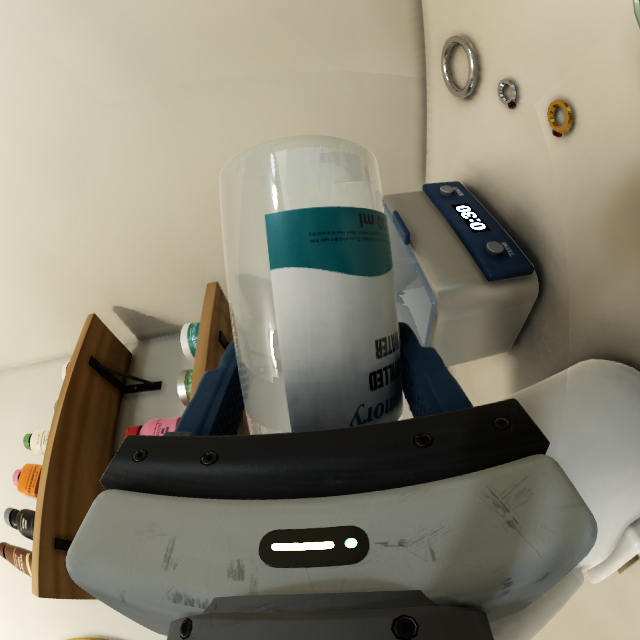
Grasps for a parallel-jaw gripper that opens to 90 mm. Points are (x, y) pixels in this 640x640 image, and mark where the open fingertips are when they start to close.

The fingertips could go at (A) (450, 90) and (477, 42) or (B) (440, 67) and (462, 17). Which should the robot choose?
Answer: A

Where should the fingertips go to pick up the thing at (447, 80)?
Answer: [[459, 28], [463, 104]]

